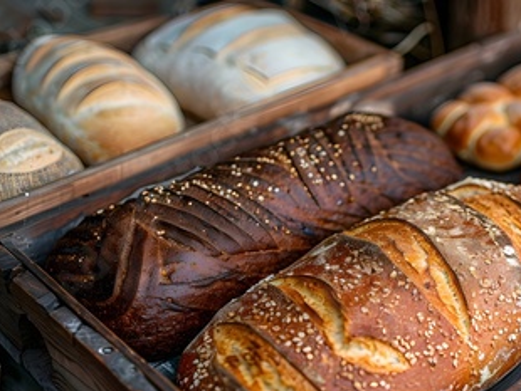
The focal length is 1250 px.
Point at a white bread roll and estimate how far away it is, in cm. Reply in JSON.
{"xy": [93, 96], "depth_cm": 102.0}
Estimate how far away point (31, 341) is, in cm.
87.1
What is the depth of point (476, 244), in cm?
85.6
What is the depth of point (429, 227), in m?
0.862
